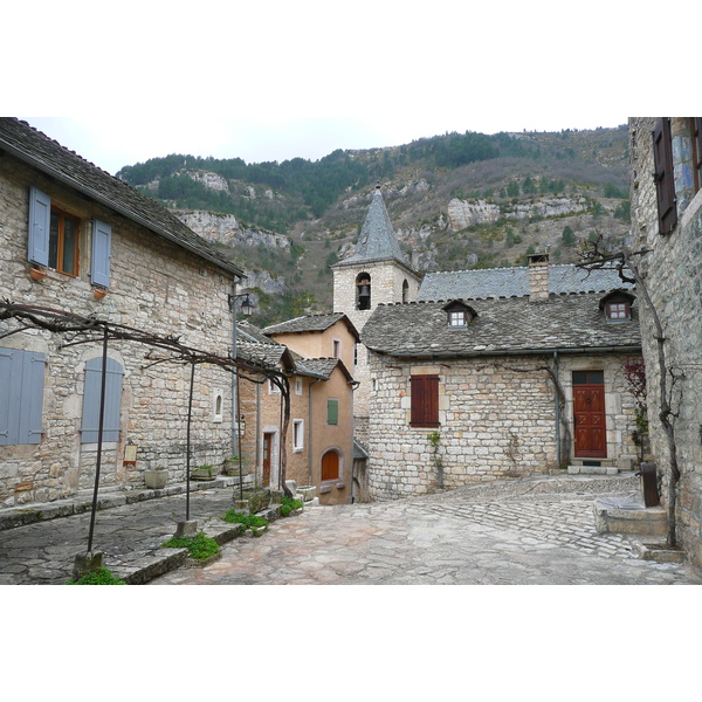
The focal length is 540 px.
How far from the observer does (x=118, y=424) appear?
30.2ft

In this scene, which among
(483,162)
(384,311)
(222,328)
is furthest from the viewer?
(483,162)

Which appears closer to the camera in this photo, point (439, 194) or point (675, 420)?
point (675, 420)

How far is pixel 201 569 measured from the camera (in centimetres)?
509

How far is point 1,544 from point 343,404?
48.9 ft

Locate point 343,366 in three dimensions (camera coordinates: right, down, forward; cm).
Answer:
(-28, 58, 1989)

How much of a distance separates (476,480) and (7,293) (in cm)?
1003

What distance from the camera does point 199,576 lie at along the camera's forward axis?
4.84 m

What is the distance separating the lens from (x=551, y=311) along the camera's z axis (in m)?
14.2

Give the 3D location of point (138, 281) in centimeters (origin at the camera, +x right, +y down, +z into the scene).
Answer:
(-383, -125, 977)

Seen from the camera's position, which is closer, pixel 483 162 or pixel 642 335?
pixel 642 335

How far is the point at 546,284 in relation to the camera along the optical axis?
15102 mm

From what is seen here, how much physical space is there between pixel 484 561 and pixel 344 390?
598 inches

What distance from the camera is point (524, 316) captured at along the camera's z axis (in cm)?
1421

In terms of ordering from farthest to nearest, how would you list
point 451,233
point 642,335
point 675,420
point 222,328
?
1. point 451,233
2. point 222,328
3. point 642,335
4. point 675,420

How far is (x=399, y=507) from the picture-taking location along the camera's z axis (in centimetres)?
919

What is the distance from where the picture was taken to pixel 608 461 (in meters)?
12.0

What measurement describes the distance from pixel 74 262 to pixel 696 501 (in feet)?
28.7

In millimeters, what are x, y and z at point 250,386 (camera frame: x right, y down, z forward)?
(-2561, 914, 13883)

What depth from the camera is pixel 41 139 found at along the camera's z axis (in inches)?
364

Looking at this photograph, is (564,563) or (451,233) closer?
(564,563)

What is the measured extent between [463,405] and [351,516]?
5.74 meters

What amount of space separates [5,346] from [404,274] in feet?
87.6
